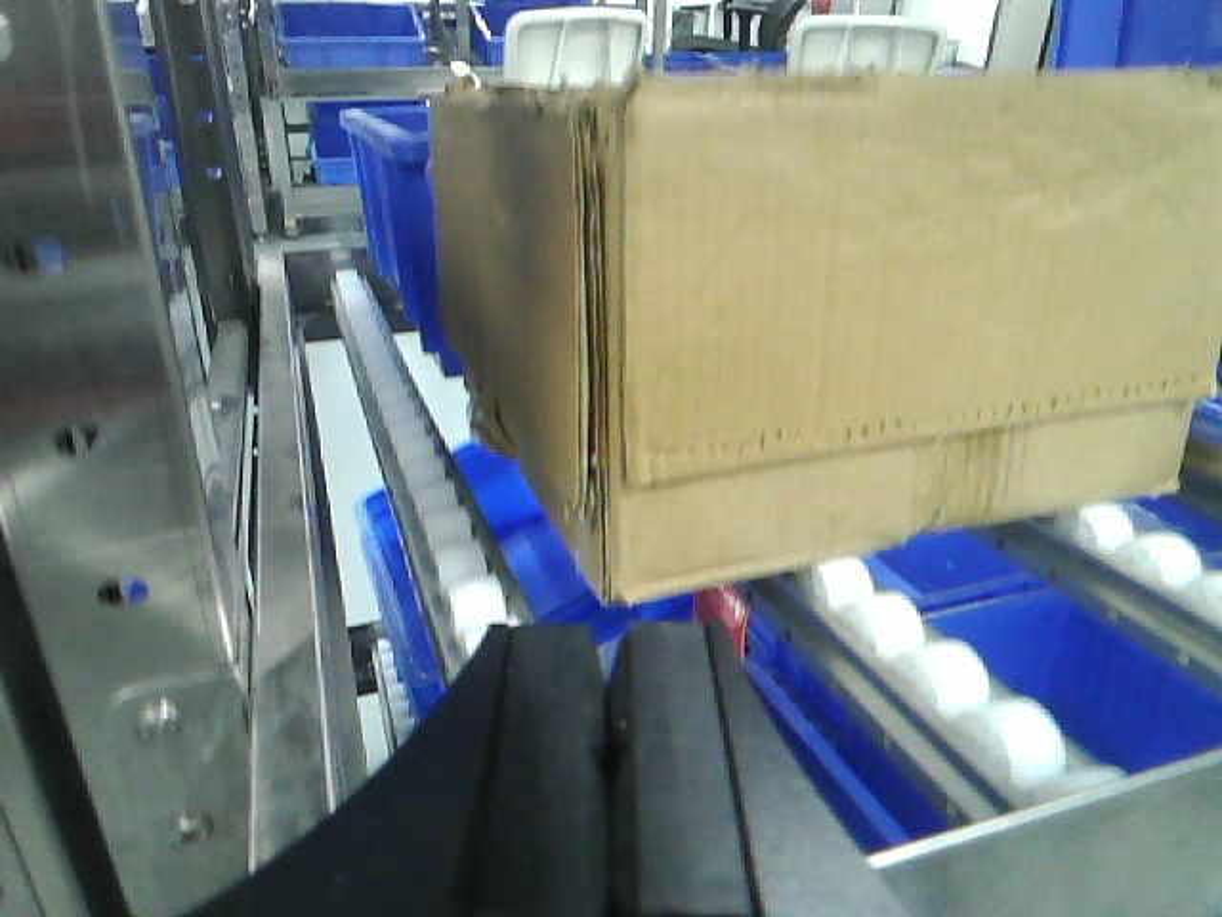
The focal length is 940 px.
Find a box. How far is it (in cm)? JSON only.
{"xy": [860, 325], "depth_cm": 35.7}
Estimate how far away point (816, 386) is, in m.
0.36
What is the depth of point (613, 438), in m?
0.34
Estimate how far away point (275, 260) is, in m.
0.95
